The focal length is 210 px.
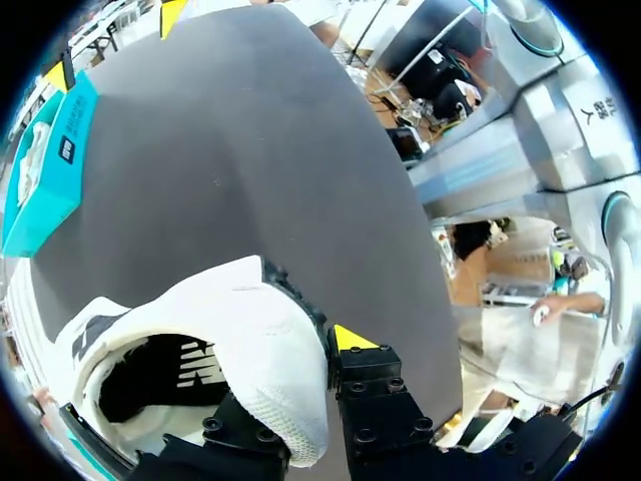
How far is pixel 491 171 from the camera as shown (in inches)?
15.90

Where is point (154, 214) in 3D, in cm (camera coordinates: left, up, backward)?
(25.8, 4.8, -25.8)

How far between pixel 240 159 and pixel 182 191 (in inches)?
4.21

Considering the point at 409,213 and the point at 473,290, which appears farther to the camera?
the point at 473,290

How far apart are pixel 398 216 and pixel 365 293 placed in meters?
0.154

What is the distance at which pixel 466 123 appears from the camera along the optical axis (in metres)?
0.474

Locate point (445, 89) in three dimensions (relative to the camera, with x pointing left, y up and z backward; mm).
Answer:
(-1028, 1265, -1137)

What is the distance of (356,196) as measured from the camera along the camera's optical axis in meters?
0.353

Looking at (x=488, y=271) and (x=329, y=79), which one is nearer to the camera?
(x=329, y=79)

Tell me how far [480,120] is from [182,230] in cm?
78.3

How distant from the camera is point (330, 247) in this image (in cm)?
33.2

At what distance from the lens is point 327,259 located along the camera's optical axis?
328 millimetres

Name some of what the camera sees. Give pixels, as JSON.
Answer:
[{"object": "shoe", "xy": [225, 336]}]

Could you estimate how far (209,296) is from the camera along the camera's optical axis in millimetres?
91

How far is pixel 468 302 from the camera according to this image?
1.402 meters

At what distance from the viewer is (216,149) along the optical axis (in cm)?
29.5

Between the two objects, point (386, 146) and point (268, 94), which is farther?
point (386, 146)

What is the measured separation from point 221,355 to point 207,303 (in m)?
0.028
